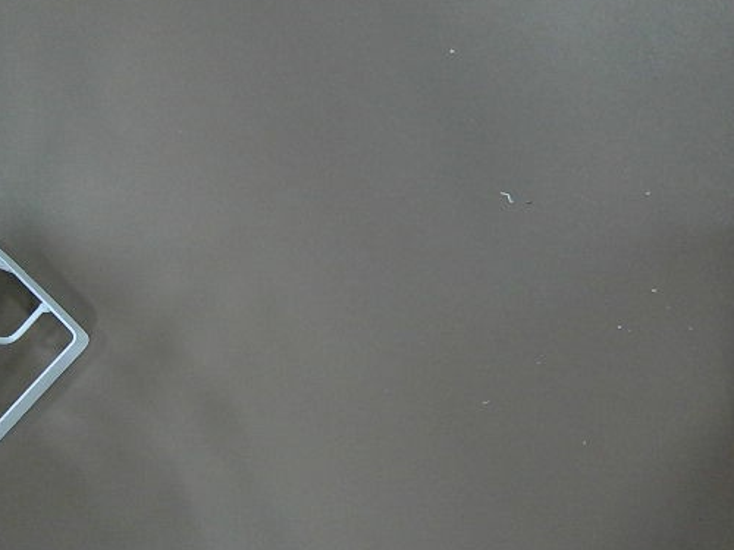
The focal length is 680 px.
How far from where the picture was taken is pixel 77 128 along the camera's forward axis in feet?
1.256

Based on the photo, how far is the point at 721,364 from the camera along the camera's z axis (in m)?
0.332

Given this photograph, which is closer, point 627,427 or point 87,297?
point 627,427

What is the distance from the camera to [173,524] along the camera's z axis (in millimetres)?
334

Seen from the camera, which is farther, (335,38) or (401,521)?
(335,38)

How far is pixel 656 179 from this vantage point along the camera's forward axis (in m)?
0.353

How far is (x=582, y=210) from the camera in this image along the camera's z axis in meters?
0.352

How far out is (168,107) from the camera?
1.251 ft

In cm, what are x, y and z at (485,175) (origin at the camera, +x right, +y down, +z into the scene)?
(6.1, -5.2, 36.0)

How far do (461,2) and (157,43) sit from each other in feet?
0.564

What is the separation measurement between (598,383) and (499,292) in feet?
0.211

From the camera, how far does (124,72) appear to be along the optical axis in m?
0.388

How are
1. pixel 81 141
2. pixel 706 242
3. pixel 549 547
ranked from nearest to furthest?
pixel 549 547 → pixel 706 242 → pixel 81 141

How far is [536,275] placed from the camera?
1.139ft

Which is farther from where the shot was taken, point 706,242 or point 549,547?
point 706,242

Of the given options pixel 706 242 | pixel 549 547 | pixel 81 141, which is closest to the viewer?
pixel 549 547

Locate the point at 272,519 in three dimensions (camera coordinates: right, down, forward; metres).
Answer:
(-0.047, 0.121, 0.331)

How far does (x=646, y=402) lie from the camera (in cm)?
33.1

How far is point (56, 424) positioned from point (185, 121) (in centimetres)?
17.7

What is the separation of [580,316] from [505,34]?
0.157 metres

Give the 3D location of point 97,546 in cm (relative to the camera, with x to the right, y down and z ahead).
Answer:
(-13.5, 13.6, 33.4)

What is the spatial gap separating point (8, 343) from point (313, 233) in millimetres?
167

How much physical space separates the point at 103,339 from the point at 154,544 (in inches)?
4.27
